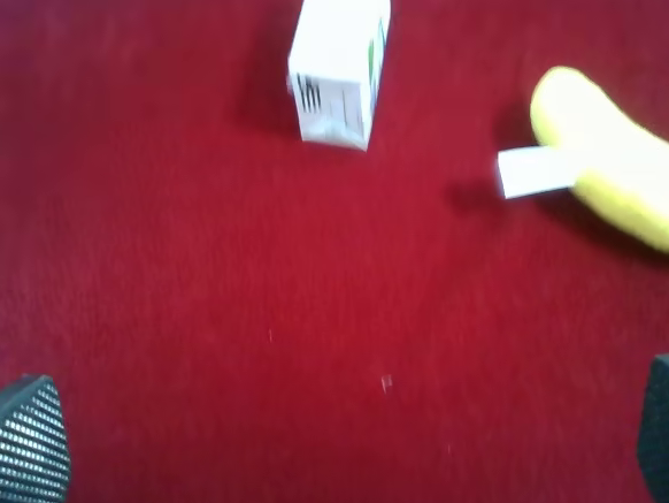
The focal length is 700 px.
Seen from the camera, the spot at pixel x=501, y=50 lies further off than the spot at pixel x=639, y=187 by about 89 mm.
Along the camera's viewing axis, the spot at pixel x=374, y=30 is 396 mm out.
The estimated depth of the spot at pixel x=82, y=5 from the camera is 479 mm.
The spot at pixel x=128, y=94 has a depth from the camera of 445 mm.
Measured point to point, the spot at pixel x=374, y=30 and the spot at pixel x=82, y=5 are 214 mm apart.
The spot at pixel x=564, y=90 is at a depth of 392 mm.
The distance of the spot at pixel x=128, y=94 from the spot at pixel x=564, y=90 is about 263 mm.
